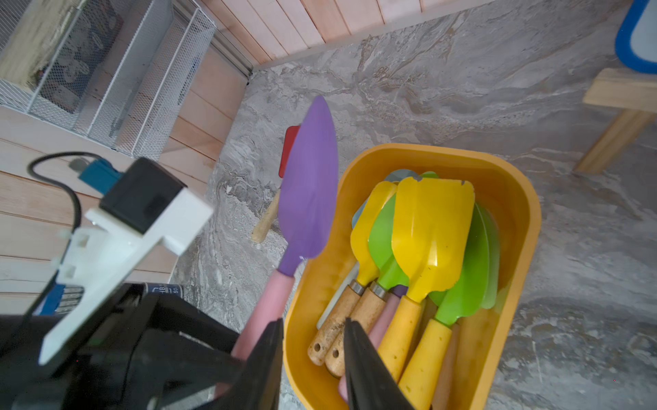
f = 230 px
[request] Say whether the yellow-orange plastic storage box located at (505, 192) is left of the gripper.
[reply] No
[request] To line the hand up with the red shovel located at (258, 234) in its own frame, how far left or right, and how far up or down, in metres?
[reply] Left by 0.089m, down by 0.110m
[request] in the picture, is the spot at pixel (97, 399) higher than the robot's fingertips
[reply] No
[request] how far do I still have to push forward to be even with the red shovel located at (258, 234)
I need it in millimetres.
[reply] 232mm
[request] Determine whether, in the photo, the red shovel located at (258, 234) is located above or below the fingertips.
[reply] Above
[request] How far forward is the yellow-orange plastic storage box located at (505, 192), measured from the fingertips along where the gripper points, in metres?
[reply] 0.110m
